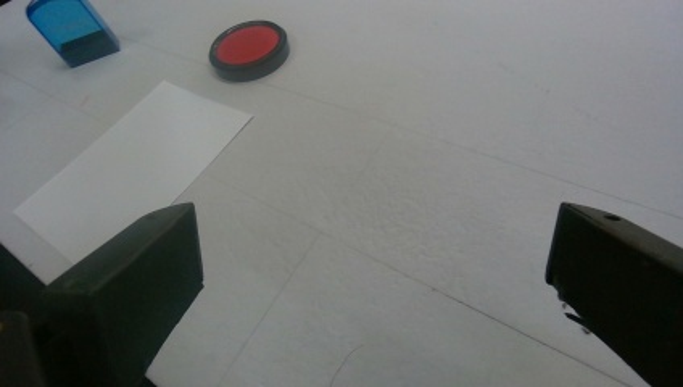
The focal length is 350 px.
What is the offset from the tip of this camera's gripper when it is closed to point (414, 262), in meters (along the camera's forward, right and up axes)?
(0.072, 0.030, -0.030)

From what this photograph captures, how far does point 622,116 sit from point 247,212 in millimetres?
240

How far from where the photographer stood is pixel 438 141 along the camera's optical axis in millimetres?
226

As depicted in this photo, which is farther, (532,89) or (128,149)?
(128,149)

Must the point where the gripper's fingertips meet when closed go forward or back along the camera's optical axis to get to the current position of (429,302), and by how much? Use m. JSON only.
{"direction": "forward", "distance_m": 0.059}

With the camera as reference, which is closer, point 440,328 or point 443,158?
point 440,328

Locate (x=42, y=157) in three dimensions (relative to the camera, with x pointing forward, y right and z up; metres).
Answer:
(0.274, -0.235, 0.028)

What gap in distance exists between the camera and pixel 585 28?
264 millimetres

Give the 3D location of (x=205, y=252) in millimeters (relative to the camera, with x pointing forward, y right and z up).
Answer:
(206, -80, -35)

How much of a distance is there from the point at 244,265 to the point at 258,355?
5.0cm

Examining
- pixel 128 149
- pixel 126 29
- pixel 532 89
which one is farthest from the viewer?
pixel 126 29

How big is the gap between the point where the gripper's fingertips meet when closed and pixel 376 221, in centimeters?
8.9

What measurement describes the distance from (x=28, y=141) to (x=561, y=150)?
15.68 inches

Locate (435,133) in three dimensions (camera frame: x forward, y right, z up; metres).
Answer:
(0.229, 0.062, 0.039)

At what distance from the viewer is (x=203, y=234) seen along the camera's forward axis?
8.38 inches

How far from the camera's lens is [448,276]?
0.18 metres

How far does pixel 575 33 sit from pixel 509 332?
0.23m

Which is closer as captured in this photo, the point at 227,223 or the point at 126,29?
the point at 227,223

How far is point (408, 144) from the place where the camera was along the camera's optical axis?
0.23 m

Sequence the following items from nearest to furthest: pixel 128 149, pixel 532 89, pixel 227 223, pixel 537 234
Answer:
pixel 537 234
pixel 227 223
pixel 532 89
pixel 128 149

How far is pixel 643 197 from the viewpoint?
18.5 centimetres

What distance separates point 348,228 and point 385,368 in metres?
0.07

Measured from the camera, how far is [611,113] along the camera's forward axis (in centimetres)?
21.7

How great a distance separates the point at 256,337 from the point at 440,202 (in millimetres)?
123

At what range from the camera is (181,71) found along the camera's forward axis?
1.016 ft

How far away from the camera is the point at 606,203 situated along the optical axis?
0.609 feet

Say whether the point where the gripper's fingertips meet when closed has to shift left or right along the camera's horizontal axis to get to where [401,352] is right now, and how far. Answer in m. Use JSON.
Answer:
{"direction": "right", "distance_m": 0.019}
